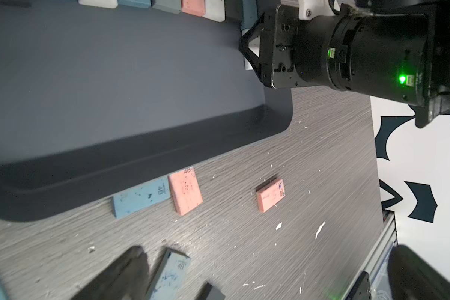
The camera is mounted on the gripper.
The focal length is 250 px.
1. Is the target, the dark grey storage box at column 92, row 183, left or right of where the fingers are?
Left, that's it.
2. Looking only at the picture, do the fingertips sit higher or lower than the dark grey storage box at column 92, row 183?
In the picture, the fingertips appear lower than the dark grey storage box at column 92, row 183.
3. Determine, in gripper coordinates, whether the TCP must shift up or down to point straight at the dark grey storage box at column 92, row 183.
It's down in the gripper's frame.
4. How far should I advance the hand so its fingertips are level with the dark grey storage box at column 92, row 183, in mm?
79 millimetres from the fingertips.
